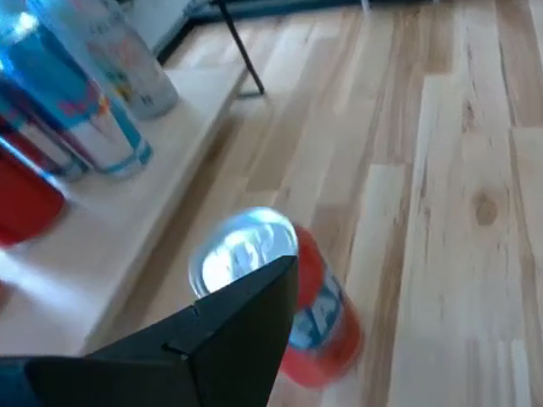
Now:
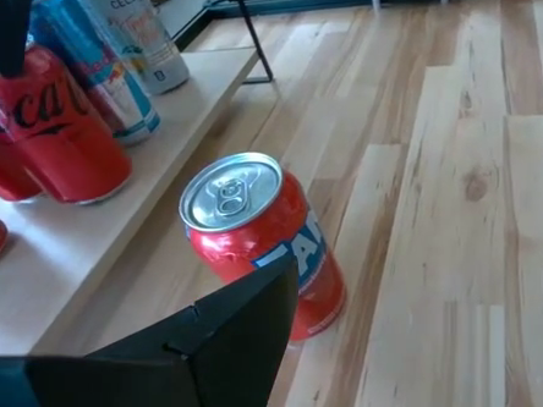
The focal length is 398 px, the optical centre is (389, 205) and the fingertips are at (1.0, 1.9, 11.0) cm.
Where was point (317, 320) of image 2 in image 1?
[337, 369]
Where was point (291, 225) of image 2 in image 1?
[310, 288]
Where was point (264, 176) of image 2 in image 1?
[278, 239]
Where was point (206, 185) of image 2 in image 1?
[216, 249]
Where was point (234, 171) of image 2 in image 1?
[245, 231]
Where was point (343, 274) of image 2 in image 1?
[357, 314]
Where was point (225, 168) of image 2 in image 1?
[235, 228]
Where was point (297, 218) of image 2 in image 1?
[315, 278]
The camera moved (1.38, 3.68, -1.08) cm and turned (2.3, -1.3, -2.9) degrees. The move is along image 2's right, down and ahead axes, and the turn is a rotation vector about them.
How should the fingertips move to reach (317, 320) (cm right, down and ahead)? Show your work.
Same point in image 1: (337, 369)
Lens distortion: small
Corrected for the turn = (337, 369) rotated by (-2.3, 1.3, 2.9) degrees = (337, 385)
Shift in y = 385 - 320 = 65 px
Pixels from centre = 385 - 205 = 180 px
Depth = (focal length * move down - pixels from centre * move ahead) / shift = (398 * 3.68 - 180 * (-1.08)) / 65 = (1464.64 - (-194.4)) / 65 = 1659.04 / 65 = 25.5 cm
Right of the camera = (x - centre x) * depth / focal length = (317 - 389) * 25.5 / 398 = -4.6 cm
Down from the camera = (y - centre y) * depth / focal length = (320 - 205) * 25.5 / 398 = 7.4 cm
From the fingertips = (right, down, depth) - fingertips = (-4.6, 7.4, 25.5) - (1.0, 1.9, 11.0) = (-5.6, 5.5, 14.5) cm
Is that point where the fingertips would close? no
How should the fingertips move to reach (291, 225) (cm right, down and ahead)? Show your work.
Same point in image 1: (310, 288)
Lens distortion: small
Corrected for the turn = (310, 288) rotated by (-2.3, 1.3, 2.9) degrees = (314, 301)
Shift in y = 301 - 225 = 76 px
Pixels from centre = 301 - 205 = 96 px
Depth = (focal length * move down - pixels from centre * move ahead) / shift = (398 * 3.68 - 96 * (-1.08)) / 76 = (1464.64 - (-103.68)) / 76 = 1568.32 / 76 = 20.6 cm
Right of the camera = (x - centre x) * depth / focal length = (291 - 389) * 20.6 / 398 = -5.1 cm
Down from the camera = (y - centre y) * depth / focal length = (225 - 205) * 20.6 / 398 = 1.0 cm
From the fingertips = (right, down, depth) - fingertips = (-5.1, 1.0, 20.6) - (1.0, 1.9, 11.0) = (-6.1, -0.9, 9.6) cm
Is that point where the fingertips would close? no
